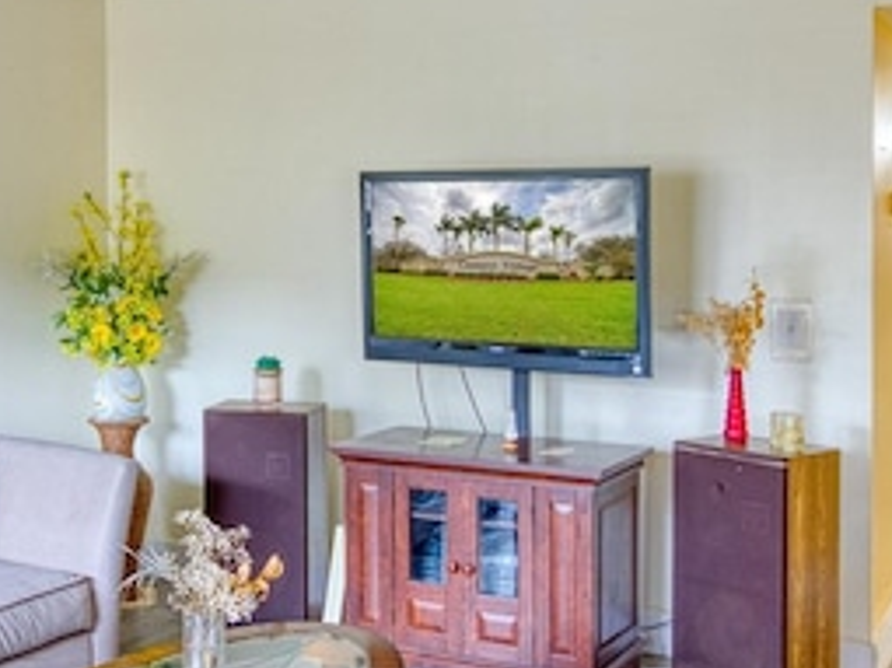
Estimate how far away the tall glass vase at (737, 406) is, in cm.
390.0
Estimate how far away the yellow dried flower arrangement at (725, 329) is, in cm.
393.9
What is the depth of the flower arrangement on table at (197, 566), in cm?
256.8
